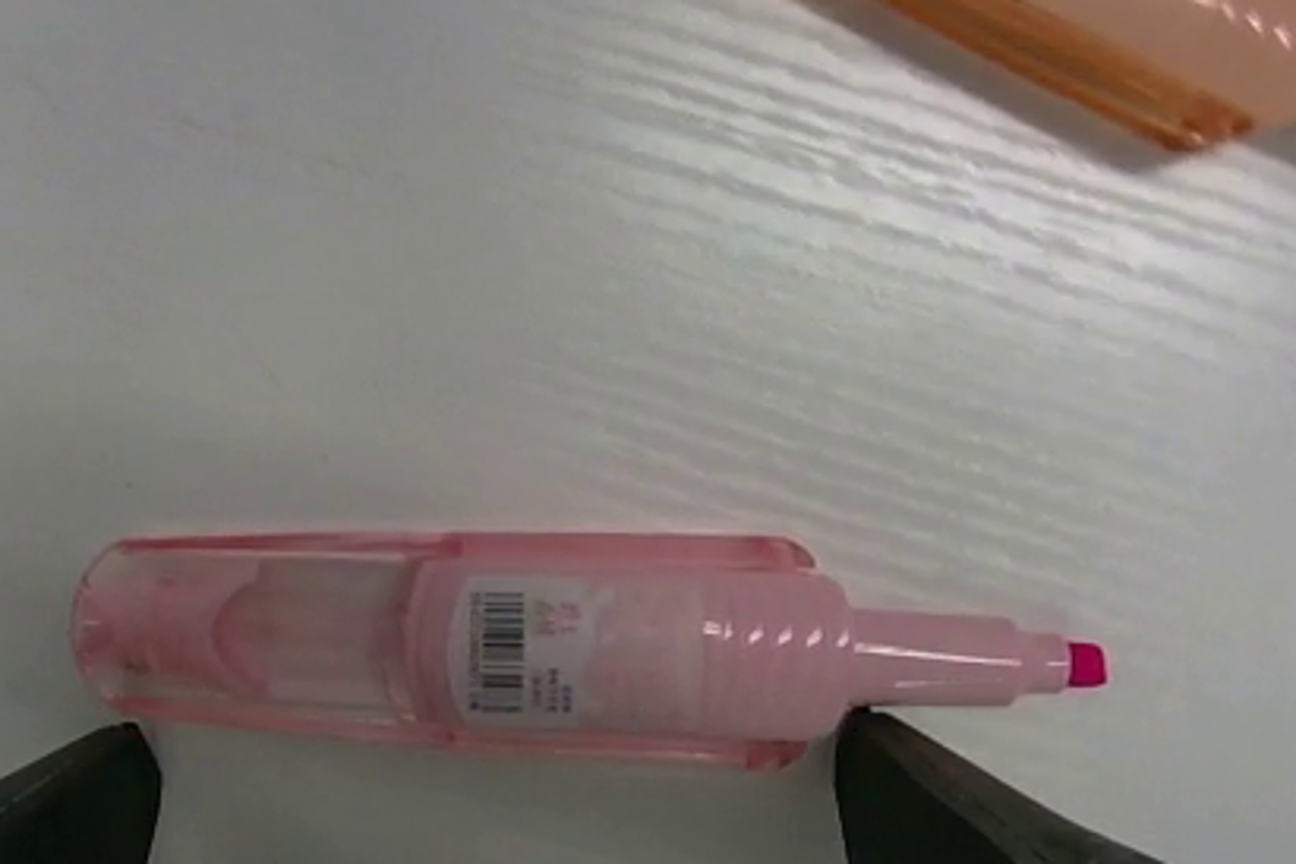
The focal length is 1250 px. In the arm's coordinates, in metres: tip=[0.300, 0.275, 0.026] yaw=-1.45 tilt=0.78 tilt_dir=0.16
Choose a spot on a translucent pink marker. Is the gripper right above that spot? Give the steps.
Translucent pink marker: pixel (723, 651)
Spot straight below the gripper: (492, 750)
Offset right in the picture: about 0.026 m
Offset up in the picture: about 0.015 m
Picture right, in the arm's axes = (cos(yaw), sin(yaw)) = (cos(-1.45), sin(-1.45)) = (0.121, -0.993)
Picture up, in the arm's axes = (-sin(yaw), cos(yaw)) = (0.993, 0.121)
Move = offset right * picture right + offset up * picture up = 0.026 * (0.121, -0.993) + 0.015 * (0.993, 0.121) = (0.018, -0.024) m
New position = tip + move = (0.300, 0.275) + (0.018, -0.024) = (0.318, 0.251) m
Distance to move = sqrt(0.018^2 + (-0.024)^2) = 0.030 m
Lined up (within 0.02 m)? 0.030 >= 0.02, so no
